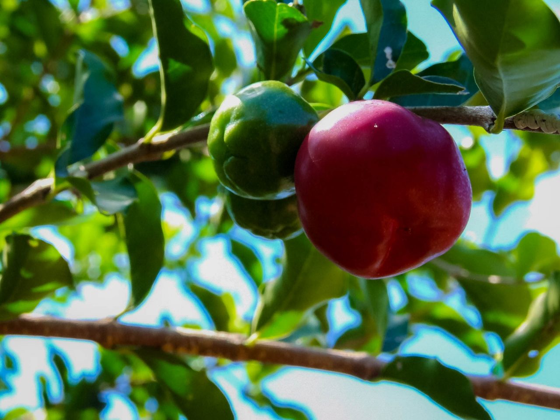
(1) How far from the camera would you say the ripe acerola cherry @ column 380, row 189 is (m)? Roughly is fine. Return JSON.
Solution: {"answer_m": 0.10}
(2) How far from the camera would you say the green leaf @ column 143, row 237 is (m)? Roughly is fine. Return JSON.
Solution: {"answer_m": 0.14}
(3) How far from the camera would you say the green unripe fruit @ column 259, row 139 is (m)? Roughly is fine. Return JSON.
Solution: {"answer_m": 0.11}
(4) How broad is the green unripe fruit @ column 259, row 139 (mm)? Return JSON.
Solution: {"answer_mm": 16}
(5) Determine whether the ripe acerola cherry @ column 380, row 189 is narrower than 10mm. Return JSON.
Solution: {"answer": false}
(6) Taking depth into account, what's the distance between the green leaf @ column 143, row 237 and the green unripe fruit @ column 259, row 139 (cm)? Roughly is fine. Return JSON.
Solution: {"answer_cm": 4}
